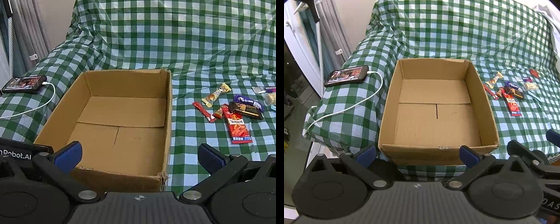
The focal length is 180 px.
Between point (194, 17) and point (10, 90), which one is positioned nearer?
point (10, 90)

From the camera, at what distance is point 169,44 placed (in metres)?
0.712

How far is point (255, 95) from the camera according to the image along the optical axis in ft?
1.764

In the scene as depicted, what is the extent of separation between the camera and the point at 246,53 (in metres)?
0.639

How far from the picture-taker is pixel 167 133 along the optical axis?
1.047 feet

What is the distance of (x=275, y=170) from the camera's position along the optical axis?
0.069m

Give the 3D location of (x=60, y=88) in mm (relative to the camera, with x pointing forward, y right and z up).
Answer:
(517, -242, 72)

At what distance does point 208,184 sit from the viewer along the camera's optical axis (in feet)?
0.211

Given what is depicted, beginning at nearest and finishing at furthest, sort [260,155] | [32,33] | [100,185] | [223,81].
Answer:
[100,185] < [260,155] < [223,81] < [32,33]

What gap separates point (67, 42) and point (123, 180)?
25.50 inches

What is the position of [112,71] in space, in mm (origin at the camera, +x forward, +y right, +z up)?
(531, -76, 123)

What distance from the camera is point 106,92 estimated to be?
0.584 metres

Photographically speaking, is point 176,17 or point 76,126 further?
point 176,17

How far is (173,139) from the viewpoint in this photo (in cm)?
46.2

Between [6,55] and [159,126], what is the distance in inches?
38.13

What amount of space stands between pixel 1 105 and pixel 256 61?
3.160ft

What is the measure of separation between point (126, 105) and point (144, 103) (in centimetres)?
5.8

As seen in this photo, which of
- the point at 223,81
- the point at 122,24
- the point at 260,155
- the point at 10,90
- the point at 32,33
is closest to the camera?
the point at 260,155

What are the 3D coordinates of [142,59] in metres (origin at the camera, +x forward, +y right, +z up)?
(0.761, 0.019, 0.229)

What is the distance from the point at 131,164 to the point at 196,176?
0.494ft

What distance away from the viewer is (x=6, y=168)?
72 mm

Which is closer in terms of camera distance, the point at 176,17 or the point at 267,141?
the point at 267,141

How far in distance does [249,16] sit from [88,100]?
29.39 inches
